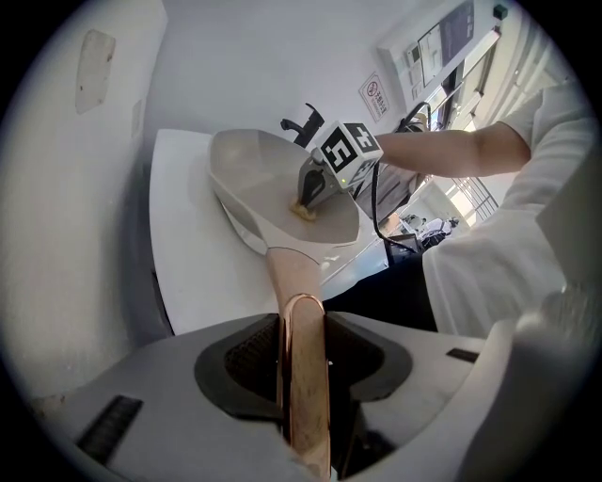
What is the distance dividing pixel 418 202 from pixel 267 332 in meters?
5.629

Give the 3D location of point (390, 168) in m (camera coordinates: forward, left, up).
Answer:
(0.839, -0.640, 0.535)

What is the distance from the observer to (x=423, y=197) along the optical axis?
12.762 ft

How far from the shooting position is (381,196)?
938 mm

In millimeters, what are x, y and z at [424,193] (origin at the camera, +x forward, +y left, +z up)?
(3791, -4238, 1707)

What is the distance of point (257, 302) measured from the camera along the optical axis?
15.3 centimetres

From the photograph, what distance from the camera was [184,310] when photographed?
104mm

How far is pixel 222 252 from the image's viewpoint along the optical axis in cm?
16.0

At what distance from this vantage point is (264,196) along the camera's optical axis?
238mm

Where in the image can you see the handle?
(303, 377)

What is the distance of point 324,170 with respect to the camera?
0.803 feet

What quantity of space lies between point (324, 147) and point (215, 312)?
0.257m

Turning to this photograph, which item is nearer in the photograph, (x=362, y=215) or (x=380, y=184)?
(x=362, y=215)

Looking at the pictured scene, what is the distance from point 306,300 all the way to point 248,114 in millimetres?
461

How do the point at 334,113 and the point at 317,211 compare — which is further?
the point at 334,113

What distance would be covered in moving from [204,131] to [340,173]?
1.184 feet

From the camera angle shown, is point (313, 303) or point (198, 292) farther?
point (198, 292)

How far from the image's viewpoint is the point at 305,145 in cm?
38.4
